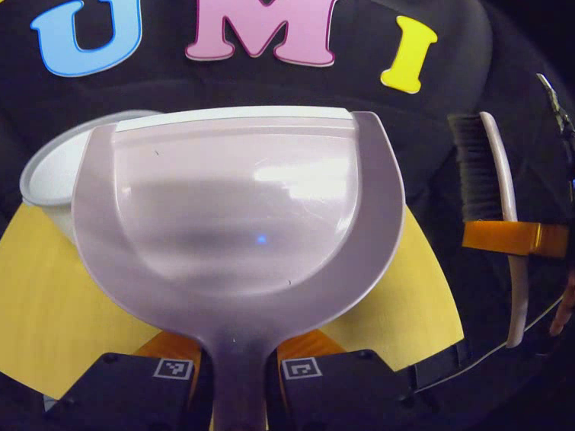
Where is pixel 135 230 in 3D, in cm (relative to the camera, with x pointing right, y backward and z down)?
(-8.8, -12.1, 1.0)

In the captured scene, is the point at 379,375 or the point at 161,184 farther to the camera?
the point at 161,184

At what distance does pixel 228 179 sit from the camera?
13.4cm

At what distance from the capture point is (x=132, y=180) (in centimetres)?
12.2

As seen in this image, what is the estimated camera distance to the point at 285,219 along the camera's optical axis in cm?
14.0

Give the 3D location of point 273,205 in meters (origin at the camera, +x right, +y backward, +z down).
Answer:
(-0.008, -0.140, -0.007)

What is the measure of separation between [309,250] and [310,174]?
50 mm

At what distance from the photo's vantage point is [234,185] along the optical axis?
0.443 feet

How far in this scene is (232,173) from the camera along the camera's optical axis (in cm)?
13.5

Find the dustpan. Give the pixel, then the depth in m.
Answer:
[237, 219], 0.135 m

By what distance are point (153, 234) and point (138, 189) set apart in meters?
0.032

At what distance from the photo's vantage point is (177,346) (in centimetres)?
8.7

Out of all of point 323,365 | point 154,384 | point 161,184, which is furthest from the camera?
point 161,184

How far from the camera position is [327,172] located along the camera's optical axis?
0.478 feet

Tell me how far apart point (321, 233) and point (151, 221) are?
100 mm

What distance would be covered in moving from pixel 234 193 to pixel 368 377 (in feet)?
0.399

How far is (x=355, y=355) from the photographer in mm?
77

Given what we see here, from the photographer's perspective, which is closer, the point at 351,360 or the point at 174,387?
the point at 174,387

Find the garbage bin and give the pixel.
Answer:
[55,181]
